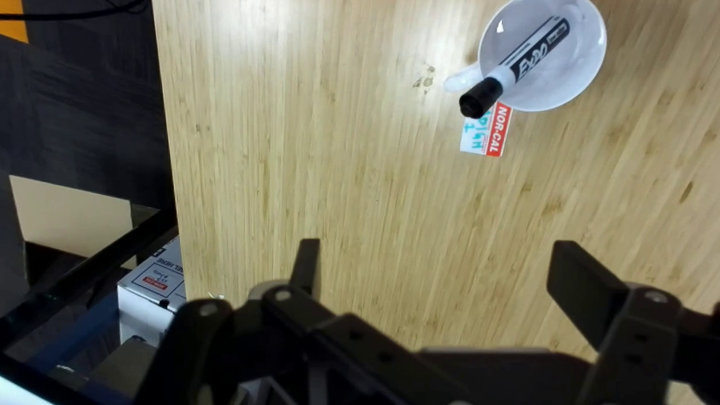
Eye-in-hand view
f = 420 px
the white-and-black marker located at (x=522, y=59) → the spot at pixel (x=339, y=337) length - 0.234 meters
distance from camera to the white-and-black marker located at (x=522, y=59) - 0.263 meters
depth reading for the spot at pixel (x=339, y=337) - 0.091 meters
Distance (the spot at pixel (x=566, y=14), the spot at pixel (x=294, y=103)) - 0.250 meters
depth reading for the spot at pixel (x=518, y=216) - 0.400 meters
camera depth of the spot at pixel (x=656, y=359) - 0.086 meters
